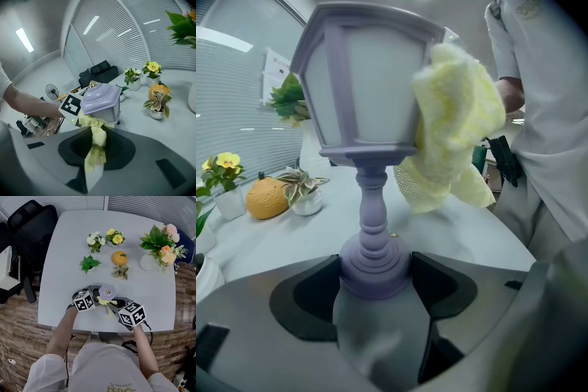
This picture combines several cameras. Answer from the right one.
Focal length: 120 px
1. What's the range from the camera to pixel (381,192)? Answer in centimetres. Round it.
Roughly 7 centimetres
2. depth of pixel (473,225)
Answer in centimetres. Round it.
Roughly 18 centimetres
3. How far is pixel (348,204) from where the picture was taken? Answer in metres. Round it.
Roughly 0.22 metres
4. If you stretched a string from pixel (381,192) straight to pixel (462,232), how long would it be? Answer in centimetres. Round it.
Roughly 16 centimetres
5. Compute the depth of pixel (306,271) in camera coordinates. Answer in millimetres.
Roughly 48 millimetres
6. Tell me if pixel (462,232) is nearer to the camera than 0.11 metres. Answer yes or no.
No
